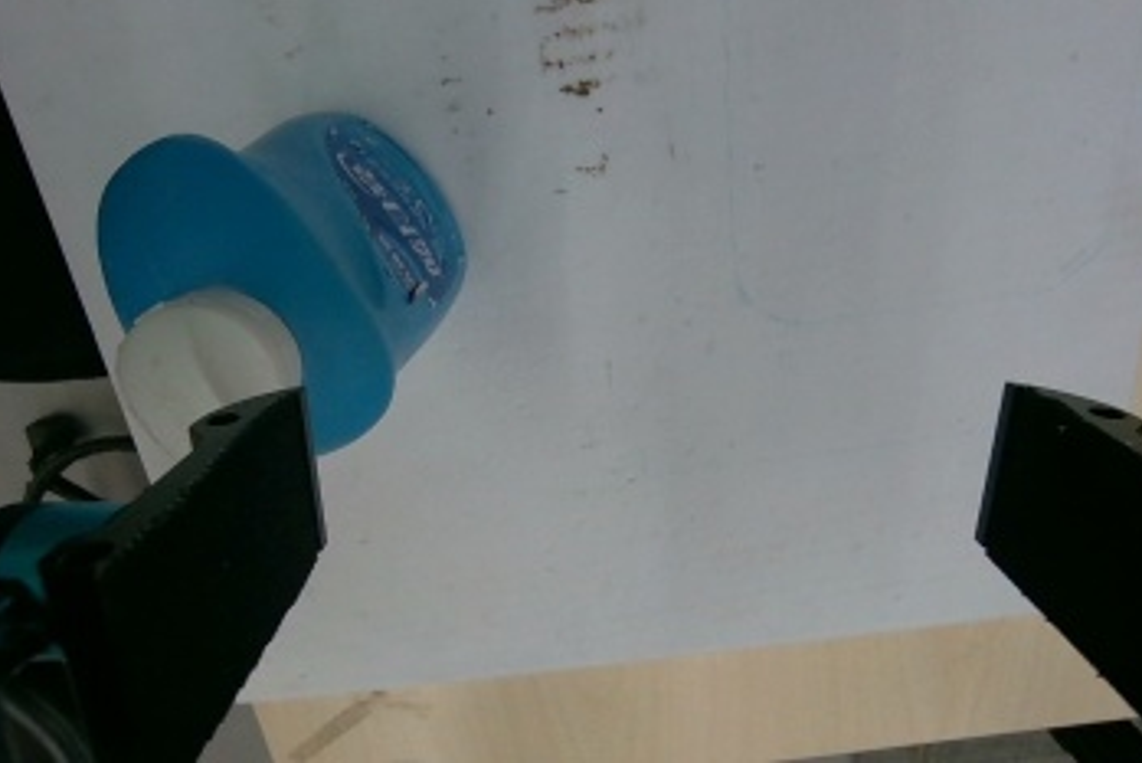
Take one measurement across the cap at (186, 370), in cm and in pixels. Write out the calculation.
Physical size ≈ 3.3 cm
Endpoints: (123, 411), (275, 315)
Size in the image = √((275 - 123)² + (411 - 315)²) = 180 px
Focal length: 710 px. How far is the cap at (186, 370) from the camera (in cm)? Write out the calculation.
Distance from the camera = focal length × physical size / size in the image = 710 × 3.3 / 180 = 13.0 cm
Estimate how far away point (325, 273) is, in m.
0.162
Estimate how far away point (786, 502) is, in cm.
37.6
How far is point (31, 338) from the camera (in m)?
0.382
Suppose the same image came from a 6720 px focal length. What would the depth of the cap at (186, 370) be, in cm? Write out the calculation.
Distance from the camera = focal length × physical size / size in the image = 6720 × 3.3 / 180 = 123.2 cm
